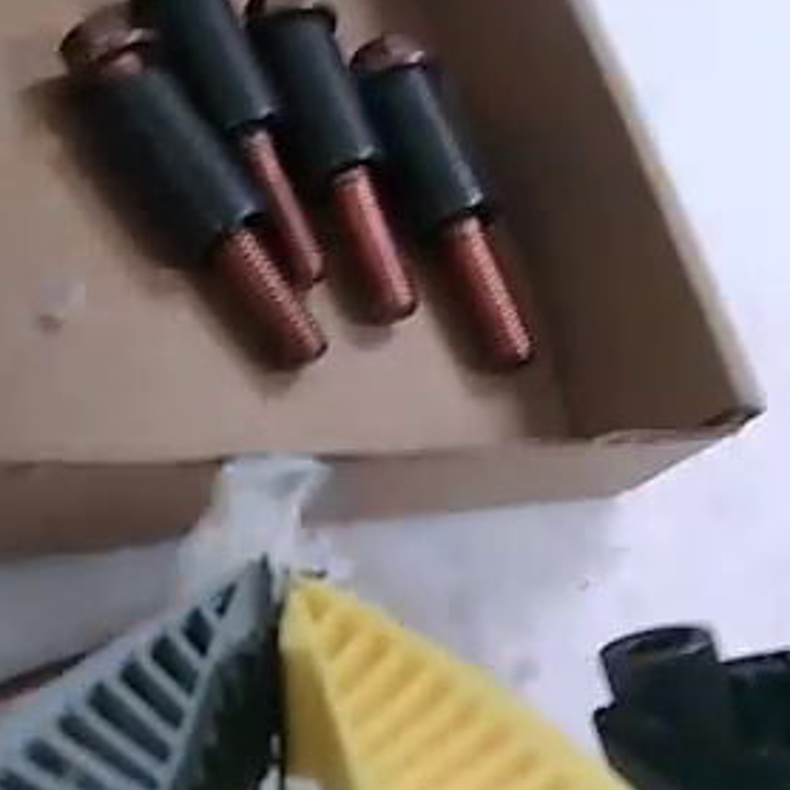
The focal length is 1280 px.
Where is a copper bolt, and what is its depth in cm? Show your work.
Pixel: (240, 262)
Opposite edges: (223, 238), (309, 359)
Apparent size = √((309 - 223)² + (359 - 238)²) = 148 px
Actual size ≈ 2.7 cm
Depth = focal length × actual size / apparent size = 1280 × 2.7 / 148 = 23.4 cm
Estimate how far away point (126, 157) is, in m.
0.23
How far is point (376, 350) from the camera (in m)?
0.25
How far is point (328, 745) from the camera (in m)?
0.11
